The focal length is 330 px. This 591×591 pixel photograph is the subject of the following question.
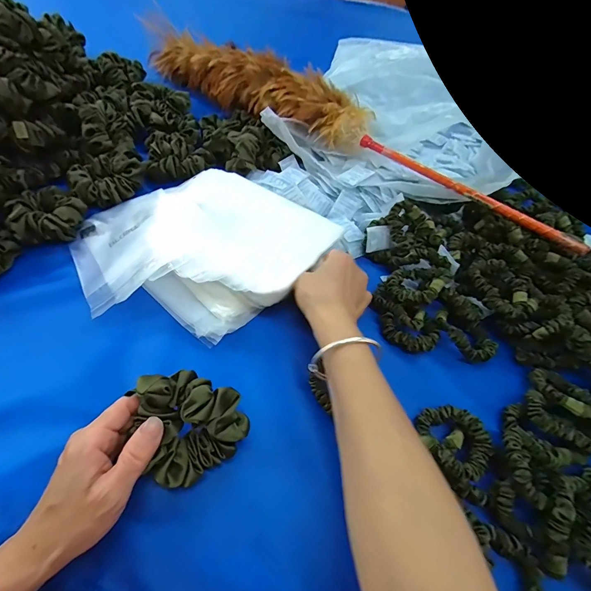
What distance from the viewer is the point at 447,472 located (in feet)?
0.937

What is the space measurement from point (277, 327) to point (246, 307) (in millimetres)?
43

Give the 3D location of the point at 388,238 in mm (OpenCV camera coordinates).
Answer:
(121, -74, 438)

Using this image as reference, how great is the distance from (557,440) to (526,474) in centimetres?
7.8

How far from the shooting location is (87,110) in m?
0.466

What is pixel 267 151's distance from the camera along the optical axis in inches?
19.83

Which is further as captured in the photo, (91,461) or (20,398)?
(20,398)

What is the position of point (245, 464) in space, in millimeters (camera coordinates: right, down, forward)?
(-44, 149, 286)

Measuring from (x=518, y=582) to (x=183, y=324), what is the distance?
0.361m

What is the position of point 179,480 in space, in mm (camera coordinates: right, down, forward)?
(-92, 146, 253)

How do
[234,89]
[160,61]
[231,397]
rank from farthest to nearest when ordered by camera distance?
1. [160,61]
2. [234,89]
3. [231,397]

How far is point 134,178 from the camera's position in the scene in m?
0.459

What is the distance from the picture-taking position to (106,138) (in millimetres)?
467

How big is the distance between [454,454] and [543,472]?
78 mm

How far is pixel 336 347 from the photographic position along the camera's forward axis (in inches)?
10.52

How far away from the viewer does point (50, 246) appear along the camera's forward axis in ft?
1.313

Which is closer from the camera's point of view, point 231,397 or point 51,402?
point 231,397

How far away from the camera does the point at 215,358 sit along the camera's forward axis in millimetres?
340

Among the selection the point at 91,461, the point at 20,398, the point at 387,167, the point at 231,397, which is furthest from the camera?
the point at 387,167

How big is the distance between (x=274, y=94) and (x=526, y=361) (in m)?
0.510

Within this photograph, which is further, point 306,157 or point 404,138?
point 404,138

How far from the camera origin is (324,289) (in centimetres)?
30.7

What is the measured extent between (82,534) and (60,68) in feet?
2.199
